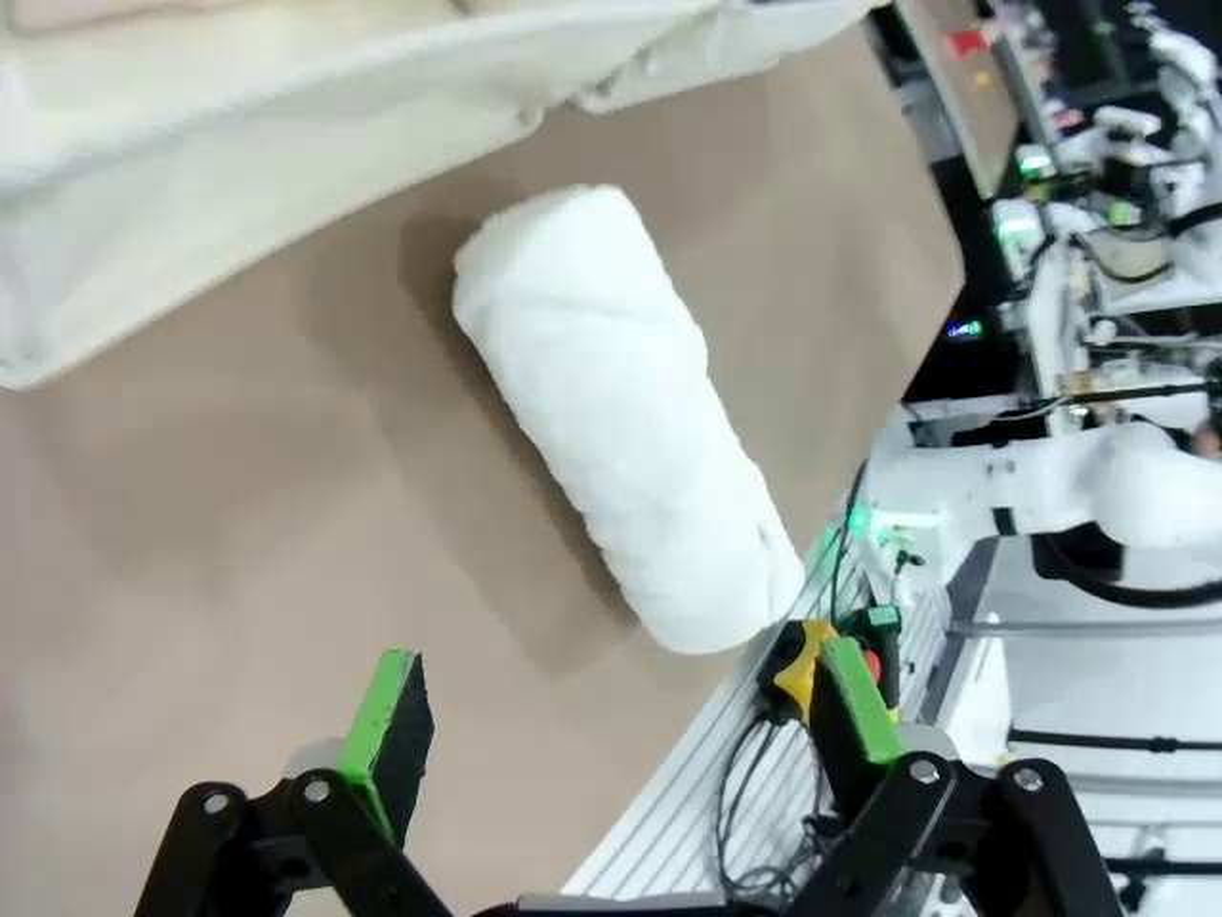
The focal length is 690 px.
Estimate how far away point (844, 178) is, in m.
0.567
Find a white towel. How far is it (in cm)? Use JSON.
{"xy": [621, 470], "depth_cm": 27.0}
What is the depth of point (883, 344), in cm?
57.5
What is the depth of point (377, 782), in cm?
10.2
